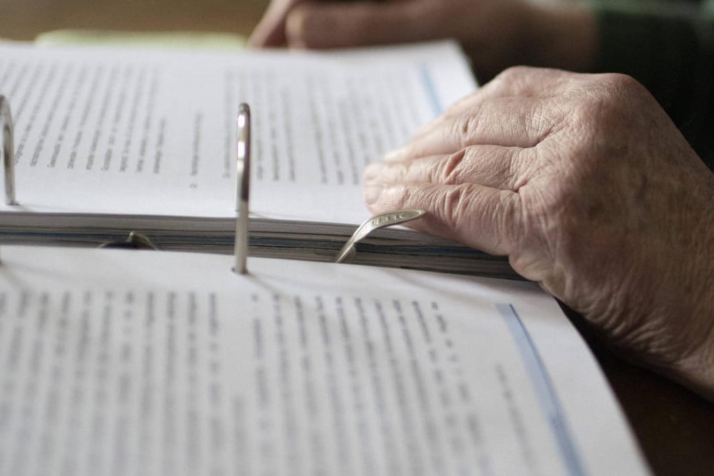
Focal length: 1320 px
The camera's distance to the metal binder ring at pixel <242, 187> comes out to 42 centimeters.
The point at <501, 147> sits 48 centimeters from the camera.
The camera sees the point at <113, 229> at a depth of 44 centimeters.
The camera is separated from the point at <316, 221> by 46 centimeters.
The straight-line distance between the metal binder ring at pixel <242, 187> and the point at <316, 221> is 4 centimeters.
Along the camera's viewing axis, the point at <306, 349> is 40 centimeters out.
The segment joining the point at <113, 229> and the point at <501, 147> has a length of 14 centimeters.
